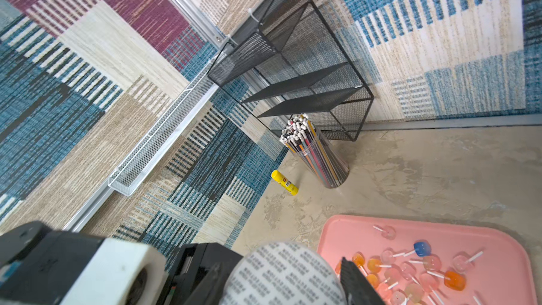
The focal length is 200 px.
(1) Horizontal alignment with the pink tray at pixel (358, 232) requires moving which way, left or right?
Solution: right
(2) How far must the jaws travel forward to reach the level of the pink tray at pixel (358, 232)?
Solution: 24.9 cm
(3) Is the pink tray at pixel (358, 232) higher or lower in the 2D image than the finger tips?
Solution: higher
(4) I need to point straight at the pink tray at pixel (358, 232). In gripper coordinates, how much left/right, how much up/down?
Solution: 15.0 cm right and 21.9 cm down
